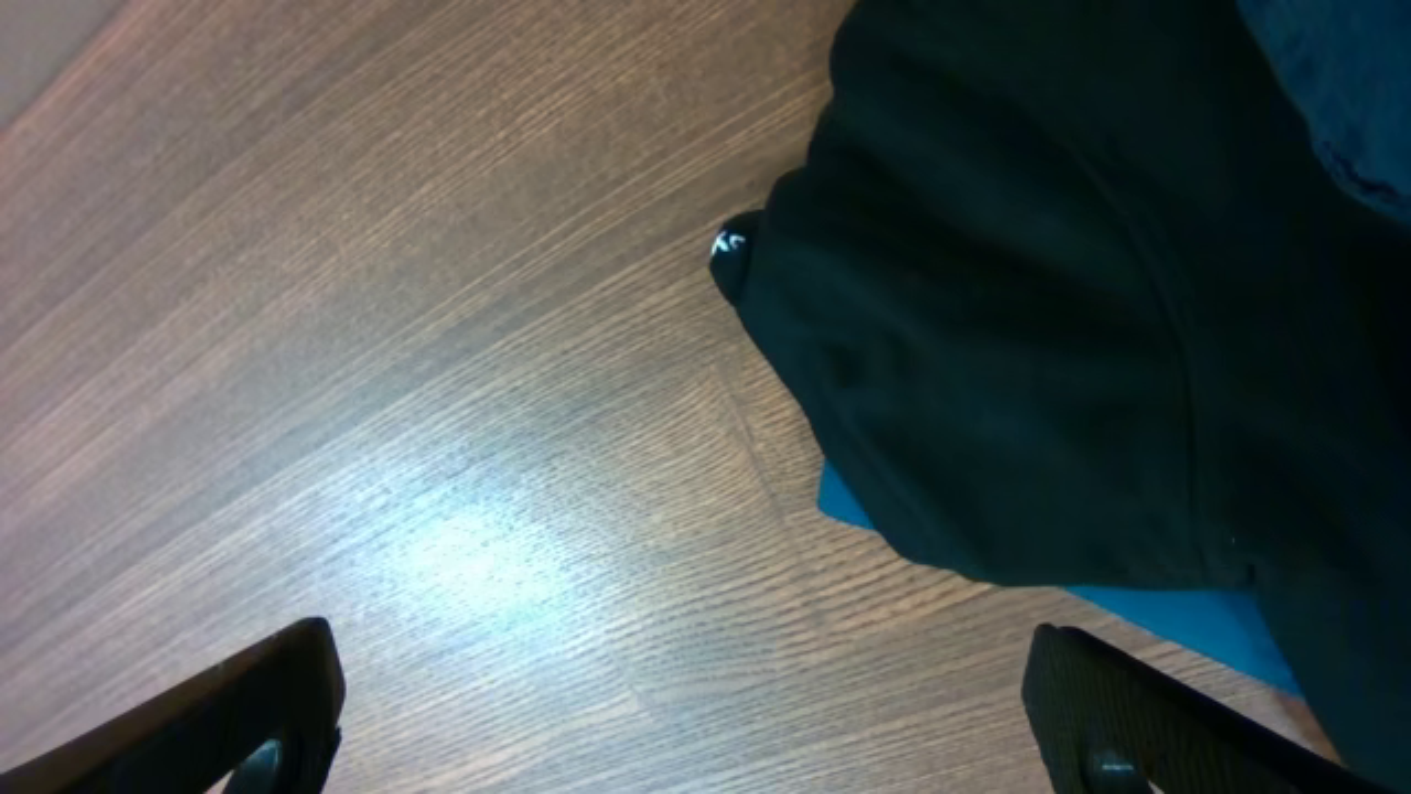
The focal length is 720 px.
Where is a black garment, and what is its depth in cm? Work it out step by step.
Pixel: (1054, 287)
Edges: (1035, 583), (1271, 82)
Size in pixels = √((1271 - 1035)² + (583 - 82)²) = 554 px
Physical size ≈ 14.0 cm
Depth = focal length · physical size / size in pixels = 720 · 14.0 / 554 = 18.2 cm
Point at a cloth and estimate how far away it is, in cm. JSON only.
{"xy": [1207, 620], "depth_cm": 19.3}
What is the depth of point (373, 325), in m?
0.289
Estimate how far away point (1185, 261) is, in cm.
18.1
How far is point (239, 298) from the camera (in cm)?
31.3
